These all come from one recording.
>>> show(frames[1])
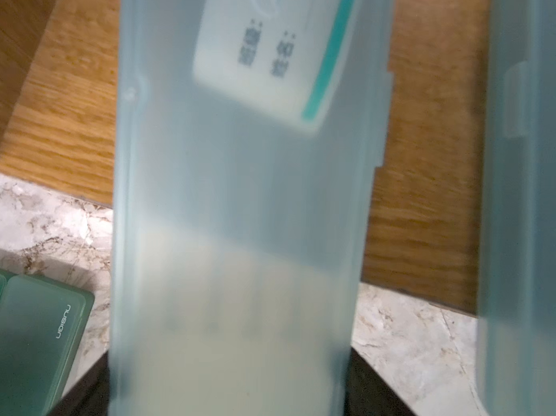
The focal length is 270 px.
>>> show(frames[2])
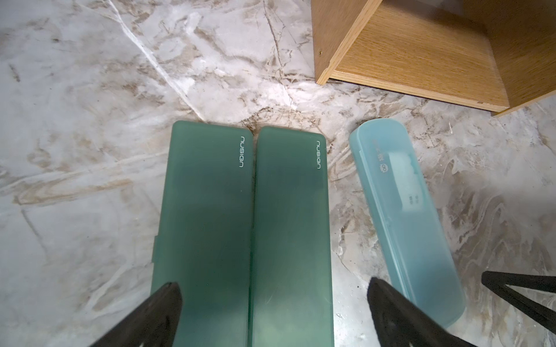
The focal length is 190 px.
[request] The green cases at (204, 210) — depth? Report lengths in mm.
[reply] 152
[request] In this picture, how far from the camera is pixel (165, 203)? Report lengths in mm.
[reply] 146
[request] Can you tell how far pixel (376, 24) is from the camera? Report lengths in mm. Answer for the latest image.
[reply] 255
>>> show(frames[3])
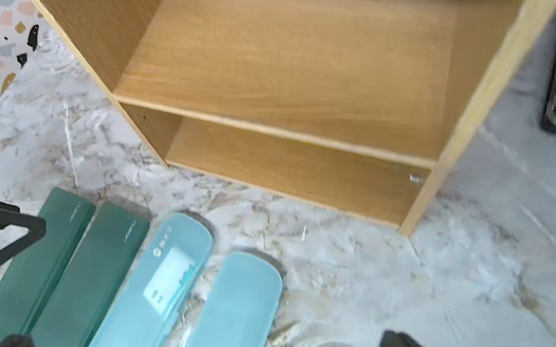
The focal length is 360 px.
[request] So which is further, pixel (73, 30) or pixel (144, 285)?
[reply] pixel (144, 285)
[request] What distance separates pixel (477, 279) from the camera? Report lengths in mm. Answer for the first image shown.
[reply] 116
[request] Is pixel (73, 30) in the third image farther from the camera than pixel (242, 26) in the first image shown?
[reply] Yes.
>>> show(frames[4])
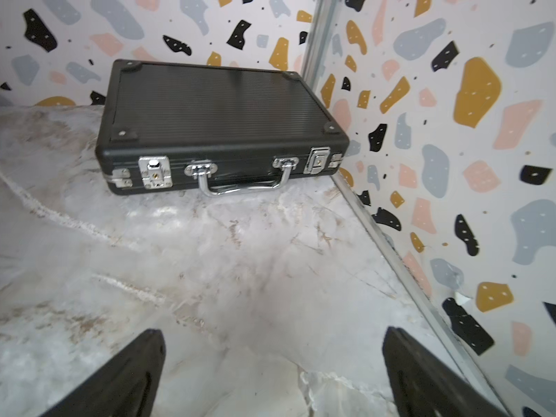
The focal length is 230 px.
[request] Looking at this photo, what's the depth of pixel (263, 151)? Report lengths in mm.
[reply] 276
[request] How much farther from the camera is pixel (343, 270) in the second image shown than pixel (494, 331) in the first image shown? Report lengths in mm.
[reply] 94
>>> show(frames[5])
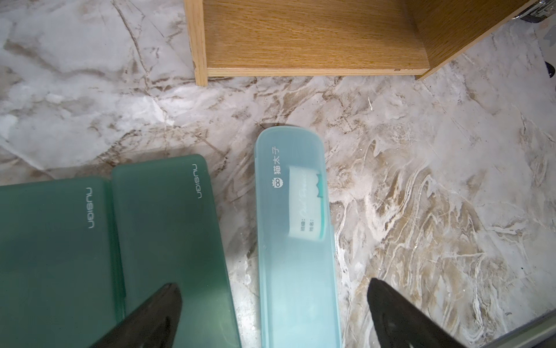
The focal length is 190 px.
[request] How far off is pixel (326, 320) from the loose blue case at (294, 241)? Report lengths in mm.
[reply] 73
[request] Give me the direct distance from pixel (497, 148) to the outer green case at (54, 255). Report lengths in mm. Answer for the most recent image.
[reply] 553
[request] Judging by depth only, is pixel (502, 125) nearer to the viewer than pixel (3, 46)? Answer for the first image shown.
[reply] No.
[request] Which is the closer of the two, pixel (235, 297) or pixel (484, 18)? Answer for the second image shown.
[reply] pixel (235, 297)
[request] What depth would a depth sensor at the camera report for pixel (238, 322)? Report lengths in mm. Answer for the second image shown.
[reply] 143
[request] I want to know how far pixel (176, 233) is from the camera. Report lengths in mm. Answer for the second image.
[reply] 143
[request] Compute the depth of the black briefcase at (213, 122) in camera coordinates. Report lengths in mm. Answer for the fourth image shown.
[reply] 278
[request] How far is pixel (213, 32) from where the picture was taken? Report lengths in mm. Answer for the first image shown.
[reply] 72
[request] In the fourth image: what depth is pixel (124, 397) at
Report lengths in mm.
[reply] 68
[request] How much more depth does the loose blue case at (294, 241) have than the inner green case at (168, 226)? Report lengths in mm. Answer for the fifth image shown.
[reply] 33
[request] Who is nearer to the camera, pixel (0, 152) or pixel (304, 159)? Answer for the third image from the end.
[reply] pixel (304, 159)
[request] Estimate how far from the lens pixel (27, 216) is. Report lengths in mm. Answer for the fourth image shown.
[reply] 228
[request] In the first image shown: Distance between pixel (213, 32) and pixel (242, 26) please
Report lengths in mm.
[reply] 8
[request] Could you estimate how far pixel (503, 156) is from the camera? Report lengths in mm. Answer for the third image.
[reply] 473
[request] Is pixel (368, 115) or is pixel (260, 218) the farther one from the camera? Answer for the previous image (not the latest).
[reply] pixel (368, 115)
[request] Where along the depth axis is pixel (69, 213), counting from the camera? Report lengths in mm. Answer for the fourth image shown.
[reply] 239
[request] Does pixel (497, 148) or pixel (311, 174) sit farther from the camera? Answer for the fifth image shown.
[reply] pixel (497, 148)
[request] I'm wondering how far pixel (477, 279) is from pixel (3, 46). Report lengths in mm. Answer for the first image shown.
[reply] 188
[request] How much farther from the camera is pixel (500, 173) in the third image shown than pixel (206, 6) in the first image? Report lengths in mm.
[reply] 393
